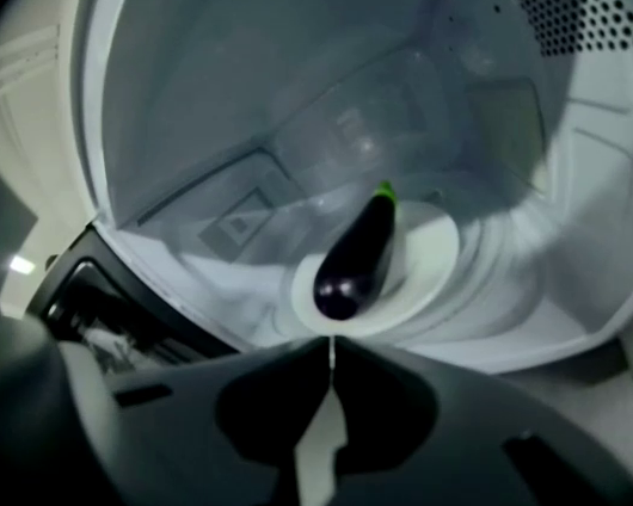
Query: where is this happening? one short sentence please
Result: it's at the inside of what looks like an open microwave with a pale interior.
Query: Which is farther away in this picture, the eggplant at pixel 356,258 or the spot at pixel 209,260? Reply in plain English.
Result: The more distant is the spot at pixel 209,260.
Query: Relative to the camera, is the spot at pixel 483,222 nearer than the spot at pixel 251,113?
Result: Yes
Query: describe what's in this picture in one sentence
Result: a dark gripper is in front of an open microwave-like appliance, with a shiny purple eggplant with a green stem lying on a white plate inside.
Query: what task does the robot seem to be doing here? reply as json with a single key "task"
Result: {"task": "picking up an eggplant from a plate inside a microwave, or placing it there"}
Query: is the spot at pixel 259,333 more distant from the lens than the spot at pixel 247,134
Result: No
